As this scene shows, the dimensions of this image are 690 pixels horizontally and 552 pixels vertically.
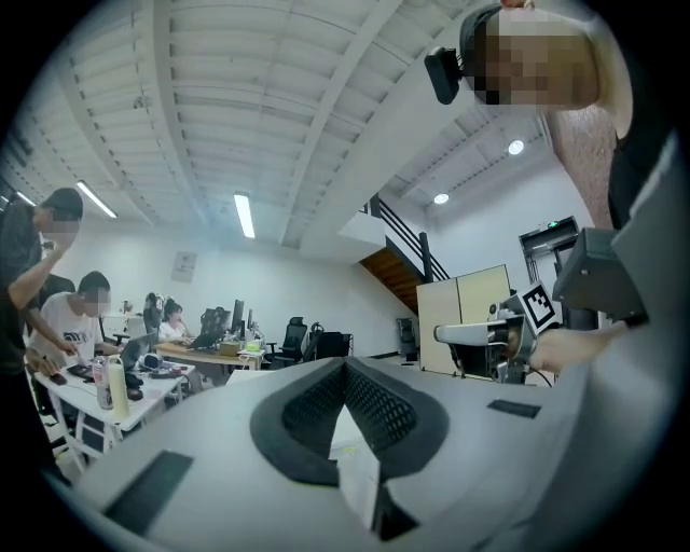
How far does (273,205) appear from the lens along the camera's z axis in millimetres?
2971

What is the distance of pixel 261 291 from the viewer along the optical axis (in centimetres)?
378.3

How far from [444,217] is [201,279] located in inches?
395.94

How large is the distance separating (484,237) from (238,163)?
8451mm

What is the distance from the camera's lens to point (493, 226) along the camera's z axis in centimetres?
540.1

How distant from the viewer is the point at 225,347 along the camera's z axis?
55.85 inches

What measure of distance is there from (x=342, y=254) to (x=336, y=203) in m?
2.02

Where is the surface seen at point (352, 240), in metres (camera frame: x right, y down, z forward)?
(0.103, -0.749, 3.547)

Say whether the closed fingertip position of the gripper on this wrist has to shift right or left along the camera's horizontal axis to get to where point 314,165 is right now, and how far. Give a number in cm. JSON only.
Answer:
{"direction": "left", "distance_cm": 49.7}

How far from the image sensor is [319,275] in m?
4.72

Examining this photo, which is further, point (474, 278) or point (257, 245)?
point (257, 245)

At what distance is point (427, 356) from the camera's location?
357.2cm

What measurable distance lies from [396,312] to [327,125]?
18.827 ft

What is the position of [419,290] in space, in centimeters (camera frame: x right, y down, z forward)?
(189.4, 41.4, 403.1)

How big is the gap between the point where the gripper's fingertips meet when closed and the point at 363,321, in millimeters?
5196

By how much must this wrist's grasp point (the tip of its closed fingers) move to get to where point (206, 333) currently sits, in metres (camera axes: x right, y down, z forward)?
(-1.498, 0.572, 1.240)

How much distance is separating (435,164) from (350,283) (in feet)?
20.16

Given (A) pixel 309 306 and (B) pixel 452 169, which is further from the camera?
(B) pixel 452 169

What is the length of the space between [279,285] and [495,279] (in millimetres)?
4884

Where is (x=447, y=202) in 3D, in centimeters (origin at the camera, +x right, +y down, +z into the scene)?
(526.6, -381.1, 732.7)

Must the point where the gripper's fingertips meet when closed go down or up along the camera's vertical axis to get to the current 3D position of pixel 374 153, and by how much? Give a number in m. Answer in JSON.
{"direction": "up", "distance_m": 1.431}

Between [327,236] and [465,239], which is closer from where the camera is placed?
[327,236]

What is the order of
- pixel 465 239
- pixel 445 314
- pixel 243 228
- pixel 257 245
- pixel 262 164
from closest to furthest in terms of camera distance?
pixel 262 164 → pixel 243 228 → pixel 445 314 → pixel 257 245 → pixel 465 239

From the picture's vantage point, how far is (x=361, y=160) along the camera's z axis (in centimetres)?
173.3

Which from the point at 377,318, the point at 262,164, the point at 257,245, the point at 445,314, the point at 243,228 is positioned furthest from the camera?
the point at 377,318

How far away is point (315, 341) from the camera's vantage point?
2.42 m

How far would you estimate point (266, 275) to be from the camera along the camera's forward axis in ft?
12.95
